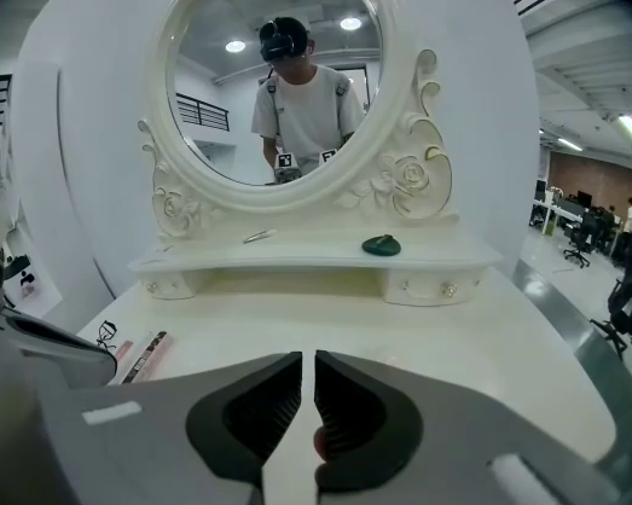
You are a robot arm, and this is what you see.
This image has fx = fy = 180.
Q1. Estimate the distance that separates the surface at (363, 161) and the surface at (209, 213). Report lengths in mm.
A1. 332 mm

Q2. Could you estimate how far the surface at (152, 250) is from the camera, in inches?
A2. 14.1 in

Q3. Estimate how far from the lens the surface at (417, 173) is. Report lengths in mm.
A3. 276 mm

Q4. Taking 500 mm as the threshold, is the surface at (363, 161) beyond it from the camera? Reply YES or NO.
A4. NO

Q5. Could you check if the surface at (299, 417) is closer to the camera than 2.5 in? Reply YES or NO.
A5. NO

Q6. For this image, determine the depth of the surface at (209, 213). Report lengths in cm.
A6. 36.8 cm

